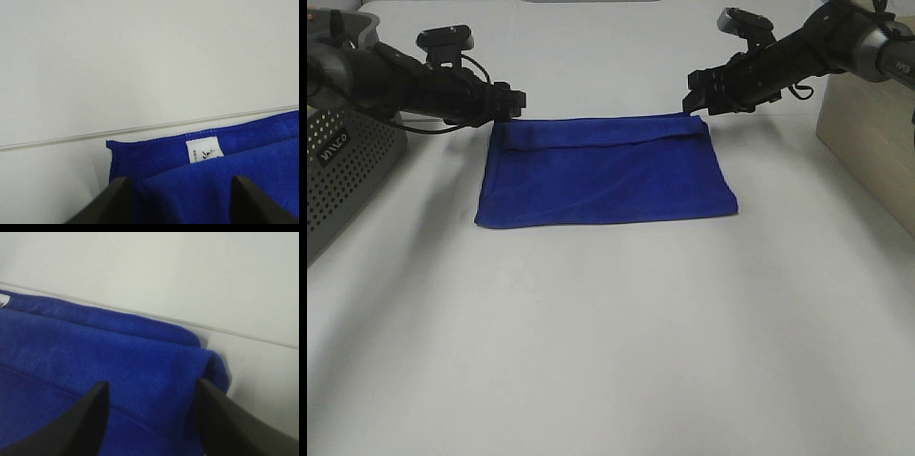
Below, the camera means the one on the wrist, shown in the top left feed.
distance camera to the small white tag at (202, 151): 203 mm
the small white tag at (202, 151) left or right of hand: right
